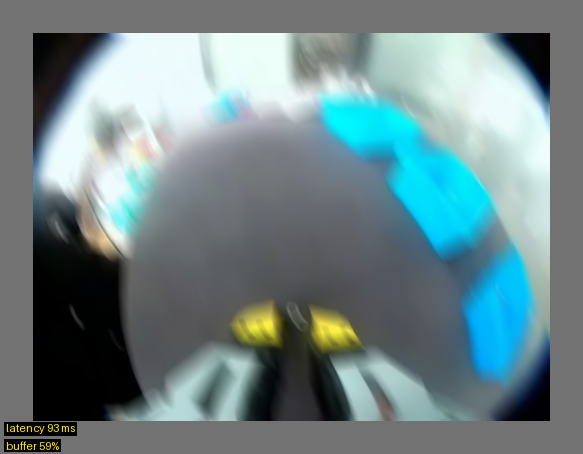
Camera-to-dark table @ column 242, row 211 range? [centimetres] I'd estimate 16.9 cm.
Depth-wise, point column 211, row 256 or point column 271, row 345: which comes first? It's point column 271, row 345.
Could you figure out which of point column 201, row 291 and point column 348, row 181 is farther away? Looks like point column 348, row 181.
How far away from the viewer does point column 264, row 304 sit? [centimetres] Looks like 12.4 cm.
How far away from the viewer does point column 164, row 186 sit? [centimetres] Looks like 19.5 cm.
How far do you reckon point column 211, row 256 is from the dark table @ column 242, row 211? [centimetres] They're about 5.6 cm apart.
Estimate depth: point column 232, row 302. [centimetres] It's 12.3 cm away.
